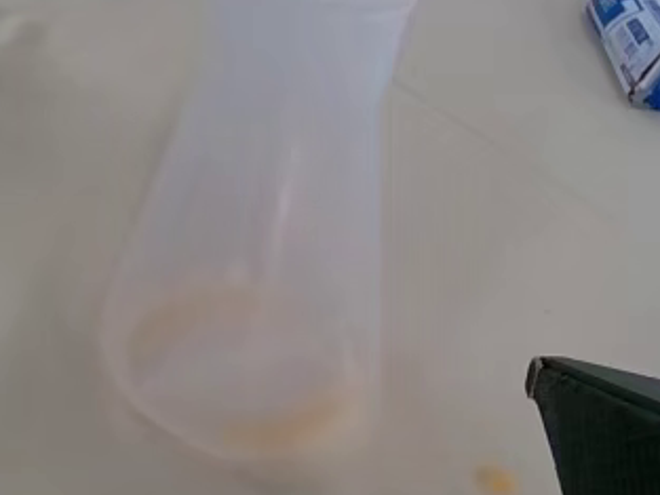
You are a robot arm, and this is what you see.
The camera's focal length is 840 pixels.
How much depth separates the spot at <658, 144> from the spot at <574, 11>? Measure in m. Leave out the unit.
0.145
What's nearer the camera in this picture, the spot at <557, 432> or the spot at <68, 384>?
spot at <557, 432>
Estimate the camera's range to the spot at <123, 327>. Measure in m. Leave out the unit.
0.270
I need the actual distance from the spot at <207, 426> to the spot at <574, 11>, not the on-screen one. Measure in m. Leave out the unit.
0.479
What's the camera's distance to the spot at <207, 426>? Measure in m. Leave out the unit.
0.244
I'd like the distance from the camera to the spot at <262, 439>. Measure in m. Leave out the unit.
0.245
